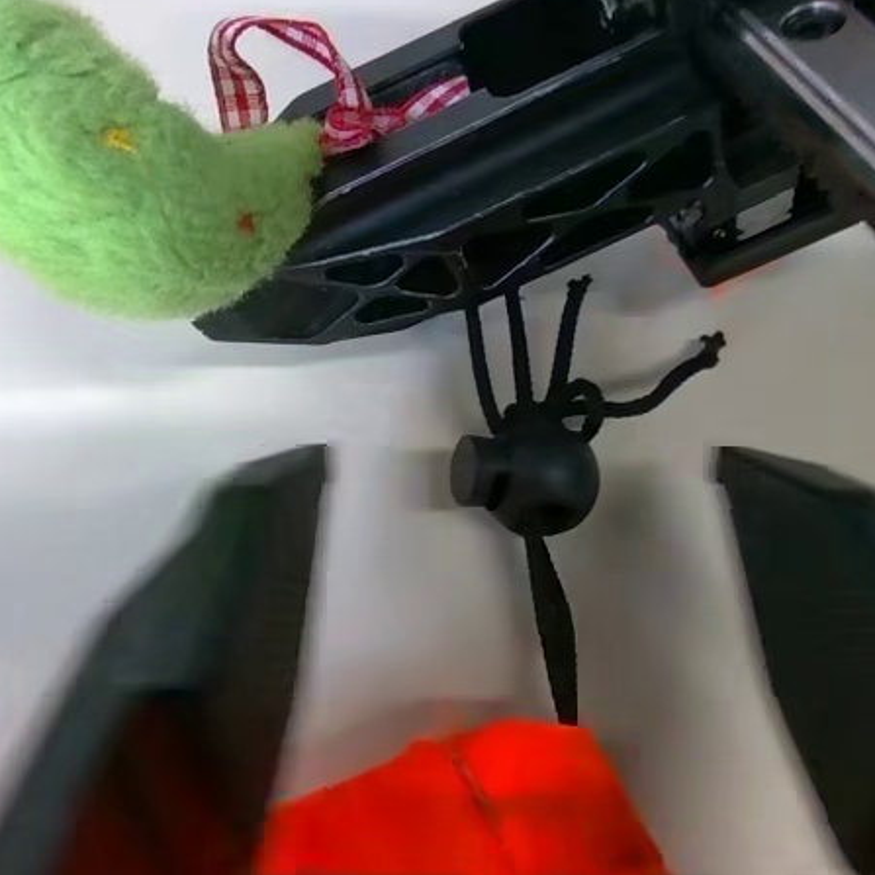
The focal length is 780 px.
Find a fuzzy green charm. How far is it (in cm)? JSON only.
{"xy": [141, 214], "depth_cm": 8.2}
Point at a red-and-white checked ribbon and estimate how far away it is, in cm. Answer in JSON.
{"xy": [355, 122], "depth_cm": 10.1}
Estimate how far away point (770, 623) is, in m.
0.093
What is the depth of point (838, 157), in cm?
7.9
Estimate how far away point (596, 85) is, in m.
0.095
